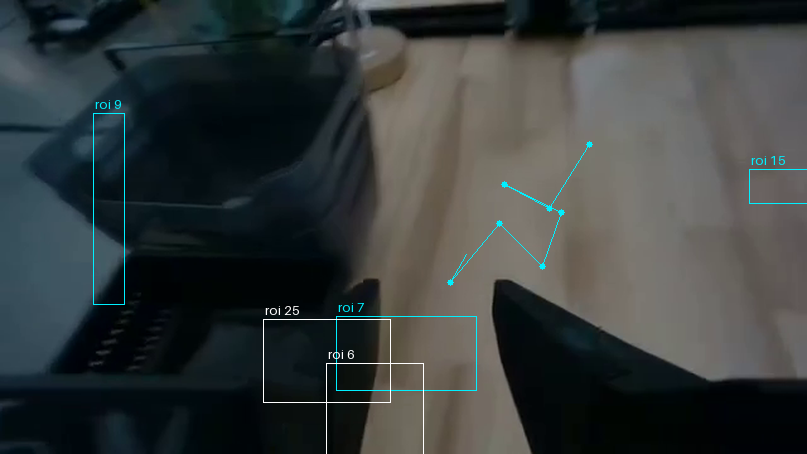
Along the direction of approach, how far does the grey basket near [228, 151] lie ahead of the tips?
approx. 32.0cm
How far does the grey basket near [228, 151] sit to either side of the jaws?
19.3cm to the left
